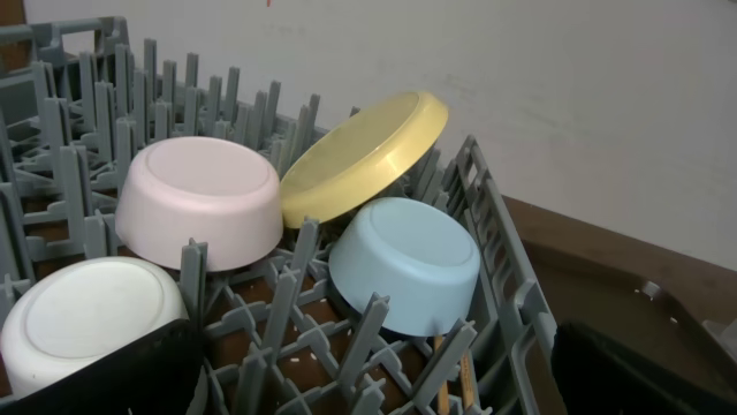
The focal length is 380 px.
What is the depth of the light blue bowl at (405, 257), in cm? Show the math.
Physical size: about 10.0 cm
Edges: (346, 229), (469, 302)
Size in pixels = sqrt((469 - 346)^2 + (302 - 229)^2) = 143 px
Distance from the camera = focal length * physical size / size in pixels = 380 * 10.0 / 143 = 26.6 cm
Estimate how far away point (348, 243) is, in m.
0.269
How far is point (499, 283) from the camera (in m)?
0.300
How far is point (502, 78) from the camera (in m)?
0.546
